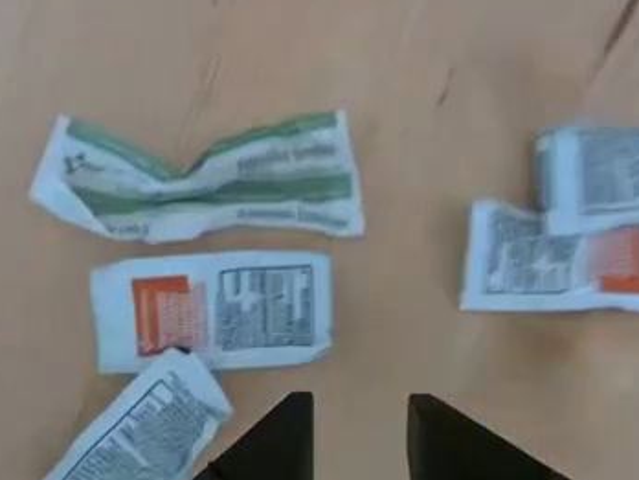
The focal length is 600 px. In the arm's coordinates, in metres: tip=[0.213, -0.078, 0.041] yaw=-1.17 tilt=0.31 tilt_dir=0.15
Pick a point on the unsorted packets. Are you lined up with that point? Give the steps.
Unsorted packets: pixel (213, 311)
Going straight down, the gripper lands at: (312, 383)
Error right in the image ≈ -0.026 m
Error up in the image ≈ 0.019 m
Image right, in the arm's axes = (cos(yaw), sin(yaw)) = (cos(-1.17), sin(-1.17)) = (0.390, -0.921)
Image up, in the arm's axes = (-sin(yaw), cos(yaw)) = (0.921, 0.390)
Move = error right × image right + error up × image up = -0.026 × (0.390, -0.921) + 0.019 × (0.921, 0.390) = (0.007, 0.031) m
New position = tip + move = (0.213, -0.078) + (0.007, 0.031) = (0.220, -0.047) m
Distance to move = √(0.007² + 0.031²) = 0.032 m
Lined up (within 0.02 m)? 0.032 ≥ 0.02, so no
